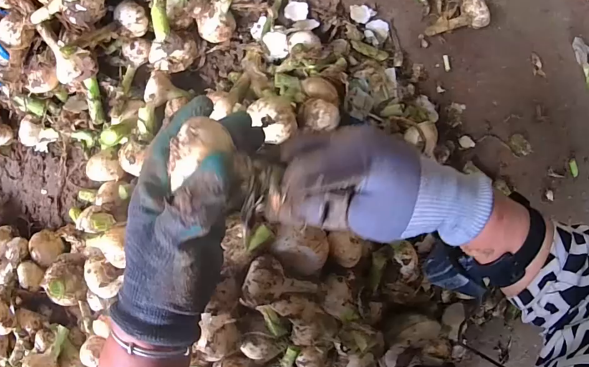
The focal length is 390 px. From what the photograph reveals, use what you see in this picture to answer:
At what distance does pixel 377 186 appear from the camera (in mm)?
239

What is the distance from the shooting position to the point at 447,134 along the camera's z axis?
1.795 ft

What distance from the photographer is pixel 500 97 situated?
0.557 meters

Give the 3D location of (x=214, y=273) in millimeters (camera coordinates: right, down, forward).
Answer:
(-56, 67, 274)

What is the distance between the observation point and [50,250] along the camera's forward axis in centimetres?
51.0

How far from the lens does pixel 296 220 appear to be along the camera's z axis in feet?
0.858

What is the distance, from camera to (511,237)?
253 millimetres

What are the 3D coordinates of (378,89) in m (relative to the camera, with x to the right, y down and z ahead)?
(0.120, -0.126, 0.515)

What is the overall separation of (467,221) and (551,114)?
1.569 ft

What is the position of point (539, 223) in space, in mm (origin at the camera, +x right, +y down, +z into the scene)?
(204, 40, 270)

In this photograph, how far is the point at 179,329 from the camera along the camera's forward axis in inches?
10.04

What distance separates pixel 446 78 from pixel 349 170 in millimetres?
394

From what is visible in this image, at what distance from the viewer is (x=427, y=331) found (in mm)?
510

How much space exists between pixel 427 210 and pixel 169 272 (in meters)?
0.166

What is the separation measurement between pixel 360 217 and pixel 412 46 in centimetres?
39.8

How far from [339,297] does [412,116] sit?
0.262 m

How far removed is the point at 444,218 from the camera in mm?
245
